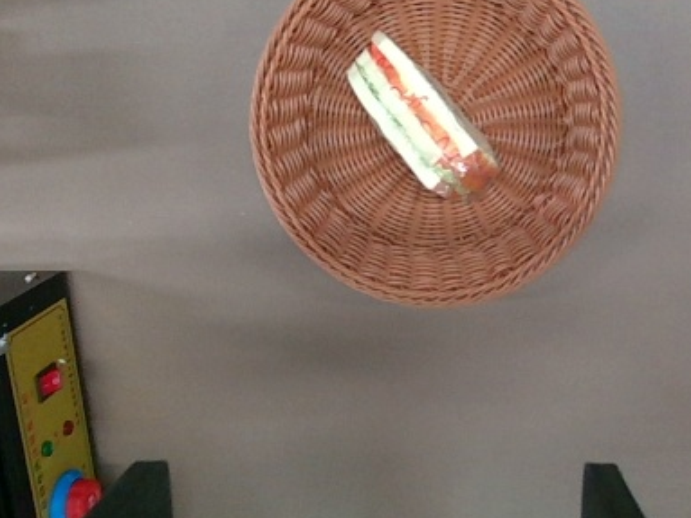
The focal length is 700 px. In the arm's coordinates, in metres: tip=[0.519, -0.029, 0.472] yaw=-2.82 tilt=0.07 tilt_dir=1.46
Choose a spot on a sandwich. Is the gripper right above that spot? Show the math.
Sandwich: at (421, 118)
Where the gripper would land: (433, 185)
Gap right in the picture ~ -0.005 m
Gap up in the picture ~ 0.064 m
Picture right, in the arm's axes = (cos(yaw), sin(yaw)) = (cos(-2.82), sin(-2.82)) = (-0.949, -0.316)
Picture up, in the arm's axes = (-sin(yaw), cos(yaw)) = (0.316, -0.949)
Move = gap right * picture right + gap up * picture up = -0.005 * (-0.949, -0.316) + 0.064 * (0.316, -0.949) = (0.025, -0.059) m
Goal = tip + move = (0.519, -0.029) + (0.025, -0.059) = (0.544, -0.088) m
Length of the move = sqrt(0.025**2 + (-0.059)**2) = 0.064 m
Lined up (within 0.02 m)? 0.064 >= 0.02, so no
